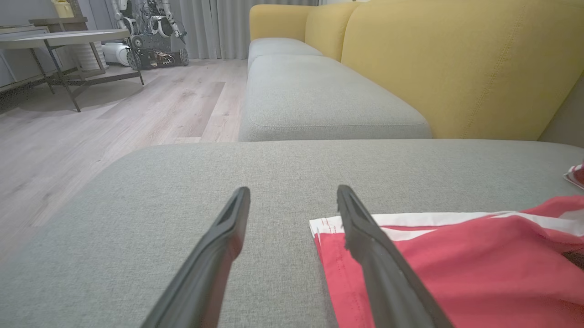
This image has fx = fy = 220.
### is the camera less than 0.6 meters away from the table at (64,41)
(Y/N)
N.

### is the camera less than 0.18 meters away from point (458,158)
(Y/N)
N.

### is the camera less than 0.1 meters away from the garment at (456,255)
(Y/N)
N.

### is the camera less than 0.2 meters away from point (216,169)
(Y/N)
N.

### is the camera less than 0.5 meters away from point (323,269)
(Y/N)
Y.

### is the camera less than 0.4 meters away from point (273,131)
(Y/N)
N.

